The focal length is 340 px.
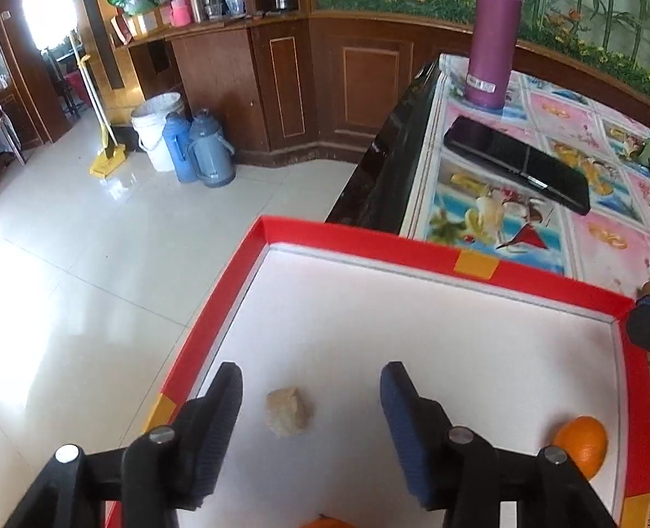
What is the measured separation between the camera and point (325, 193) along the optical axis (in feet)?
4.71

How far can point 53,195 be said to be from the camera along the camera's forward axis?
168.0 cm

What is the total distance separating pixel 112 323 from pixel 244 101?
41.75 inches

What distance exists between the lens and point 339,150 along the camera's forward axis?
1.53m

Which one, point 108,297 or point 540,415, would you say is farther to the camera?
point 108,297

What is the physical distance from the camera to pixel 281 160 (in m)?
1.54

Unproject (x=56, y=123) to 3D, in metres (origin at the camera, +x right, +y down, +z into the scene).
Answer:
(-2.573, -1.426, 2.278)

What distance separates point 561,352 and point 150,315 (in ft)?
3.95

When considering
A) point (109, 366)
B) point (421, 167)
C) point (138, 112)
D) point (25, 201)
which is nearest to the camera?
point (421, 167)

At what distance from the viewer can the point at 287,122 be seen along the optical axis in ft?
4.69

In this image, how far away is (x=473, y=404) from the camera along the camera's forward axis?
150mm

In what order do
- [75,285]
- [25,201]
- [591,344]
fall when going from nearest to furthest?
[591,344] < [75,285] < [25,201]

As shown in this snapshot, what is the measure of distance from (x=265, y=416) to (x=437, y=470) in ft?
0.35

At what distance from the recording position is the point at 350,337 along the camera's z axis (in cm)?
17.9

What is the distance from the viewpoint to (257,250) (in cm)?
20.9

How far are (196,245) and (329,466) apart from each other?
1267 millimetres

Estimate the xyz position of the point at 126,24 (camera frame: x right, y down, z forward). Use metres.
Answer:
(-0.959, -1.219, 1.141)

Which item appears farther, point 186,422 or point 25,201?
point 25,201

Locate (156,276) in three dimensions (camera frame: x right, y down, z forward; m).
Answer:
(-0.653, 0.041, 1.193)

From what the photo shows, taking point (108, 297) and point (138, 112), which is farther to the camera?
point (138, 112)

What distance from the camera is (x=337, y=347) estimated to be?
0.576 feet

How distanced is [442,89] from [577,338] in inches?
14.79

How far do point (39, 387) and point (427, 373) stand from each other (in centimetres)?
141.0
